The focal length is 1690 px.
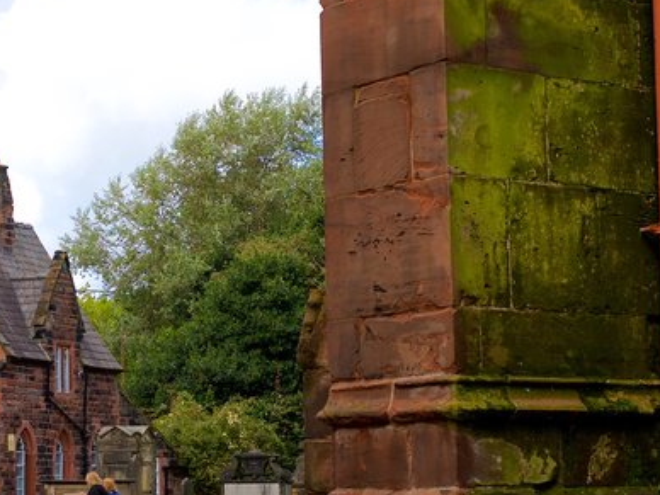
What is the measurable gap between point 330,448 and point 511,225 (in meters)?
2.35

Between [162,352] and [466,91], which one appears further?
[162,352]

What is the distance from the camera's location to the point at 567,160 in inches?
306

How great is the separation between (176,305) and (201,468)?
1328 cm

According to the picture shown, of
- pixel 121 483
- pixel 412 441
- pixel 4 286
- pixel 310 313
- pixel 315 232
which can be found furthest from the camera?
pixel 315 232

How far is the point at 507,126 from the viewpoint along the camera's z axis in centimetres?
756

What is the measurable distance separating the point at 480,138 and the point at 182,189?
58.8 metres

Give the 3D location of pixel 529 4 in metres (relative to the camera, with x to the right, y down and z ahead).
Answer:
(0.88, -1.08, 7.75)

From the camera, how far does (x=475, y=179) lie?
291 inches

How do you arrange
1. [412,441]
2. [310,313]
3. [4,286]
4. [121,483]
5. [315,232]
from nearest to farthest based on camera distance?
[412,441], [310,313], [121,483], [4,286], [315,232]

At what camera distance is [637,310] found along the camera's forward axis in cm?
794

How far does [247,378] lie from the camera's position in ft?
176

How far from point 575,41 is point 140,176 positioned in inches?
2346

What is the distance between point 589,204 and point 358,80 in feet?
3.89

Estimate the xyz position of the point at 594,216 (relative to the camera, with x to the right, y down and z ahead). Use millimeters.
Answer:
(1186, -135, 7853)

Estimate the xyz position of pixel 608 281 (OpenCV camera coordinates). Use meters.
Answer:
(1.25, 0.16, 7.85)

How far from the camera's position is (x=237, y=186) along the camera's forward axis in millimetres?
64744

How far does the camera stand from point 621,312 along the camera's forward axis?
7.88m

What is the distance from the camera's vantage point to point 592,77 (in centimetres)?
796

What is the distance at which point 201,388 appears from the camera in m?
54.3

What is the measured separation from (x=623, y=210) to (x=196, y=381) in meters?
46.9

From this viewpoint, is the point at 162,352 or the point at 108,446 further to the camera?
the point at 162,352
